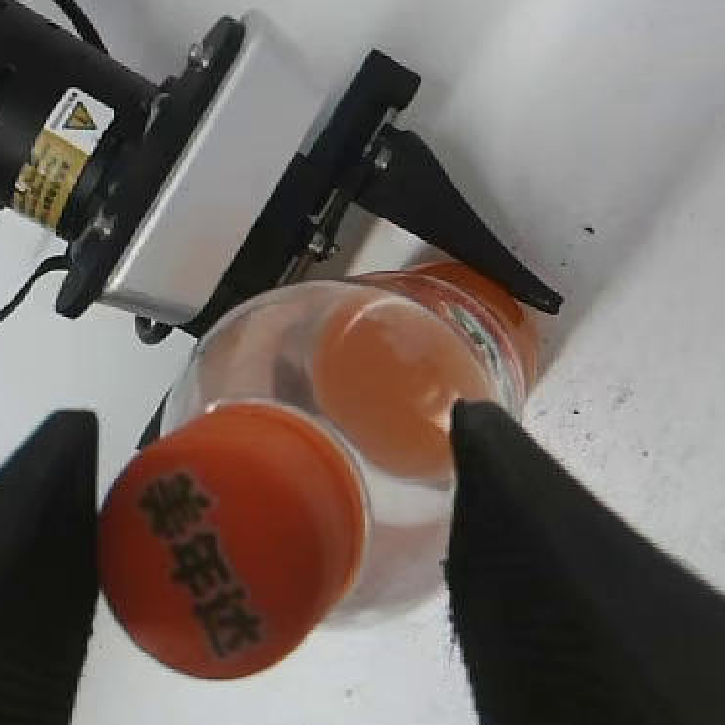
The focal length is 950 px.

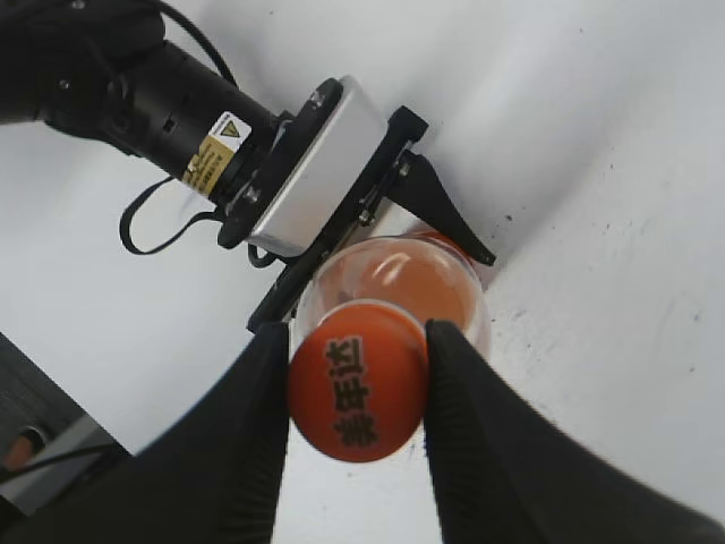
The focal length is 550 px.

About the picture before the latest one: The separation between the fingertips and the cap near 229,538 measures 0.7 inches.
